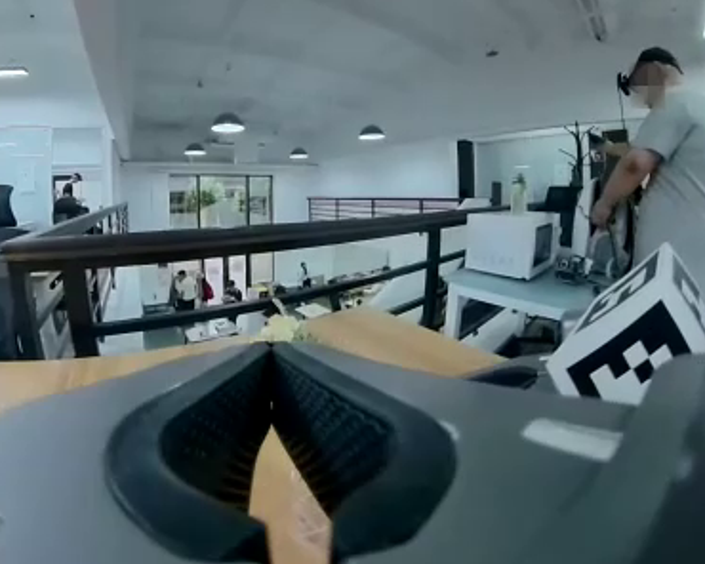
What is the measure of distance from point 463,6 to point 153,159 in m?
7.032

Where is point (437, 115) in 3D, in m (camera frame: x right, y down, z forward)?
(2.023, -3.489, 5.690)

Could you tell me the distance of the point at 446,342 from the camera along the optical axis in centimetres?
78.0

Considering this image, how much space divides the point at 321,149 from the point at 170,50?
4.755 m

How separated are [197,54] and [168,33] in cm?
77.6

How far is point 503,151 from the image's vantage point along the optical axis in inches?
226.35

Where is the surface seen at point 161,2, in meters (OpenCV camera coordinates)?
(-2.206, -3.395, 1.924)

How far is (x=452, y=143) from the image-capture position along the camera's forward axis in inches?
240.17

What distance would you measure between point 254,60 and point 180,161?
333.6cm

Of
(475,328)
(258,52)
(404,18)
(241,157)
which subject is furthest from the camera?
(241,157)

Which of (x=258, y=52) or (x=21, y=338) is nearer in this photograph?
(x=21, y=338)

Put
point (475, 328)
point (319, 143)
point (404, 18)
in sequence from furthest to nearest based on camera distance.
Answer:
point (319, 143)
point (404, 18)
point (475, 328)

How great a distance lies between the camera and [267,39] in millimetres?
3316

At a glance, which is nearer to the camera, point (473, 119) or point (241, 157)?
point (473, 119)

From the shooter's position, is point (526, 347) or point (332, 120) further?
point (332, 120)

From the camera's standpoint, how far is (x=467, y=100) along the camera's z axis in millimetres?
5168

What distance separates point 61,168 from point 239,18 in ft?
13.081

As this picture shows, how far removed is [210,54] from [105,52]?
3.279 meters

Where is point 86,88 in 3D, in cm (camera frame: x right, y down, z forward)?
(-430.5, -304.0, 269.7)

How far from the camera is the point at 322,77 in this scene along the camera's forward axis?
4963mm

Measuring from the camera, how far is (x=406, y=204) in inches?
264.37

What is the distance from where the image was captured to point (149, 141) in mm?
5134

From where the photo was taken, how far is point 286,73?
4594 mm
